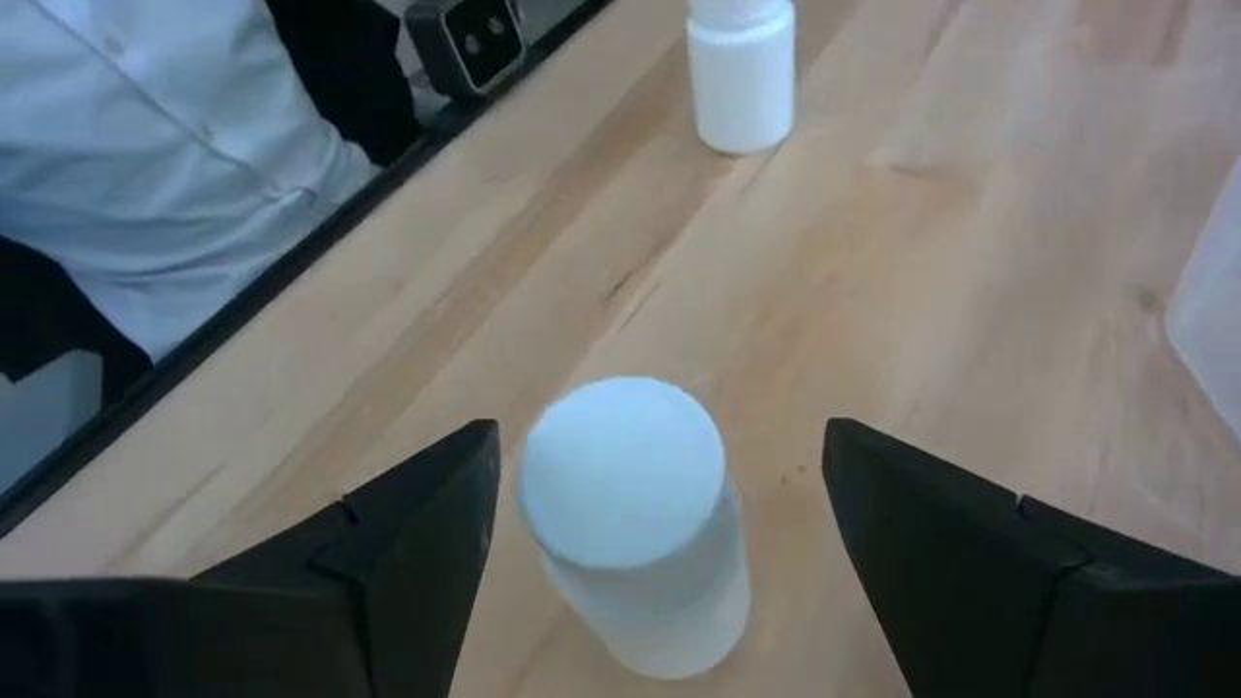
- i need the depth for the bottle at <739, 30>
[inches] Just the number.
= 8.9
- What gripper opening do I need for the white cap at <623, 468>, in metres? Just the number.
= 0.034
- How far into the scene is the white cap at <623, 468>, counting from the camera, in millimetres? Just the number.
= 104
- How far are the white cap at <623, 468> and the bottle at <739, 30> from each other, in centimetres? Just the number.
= 18.5
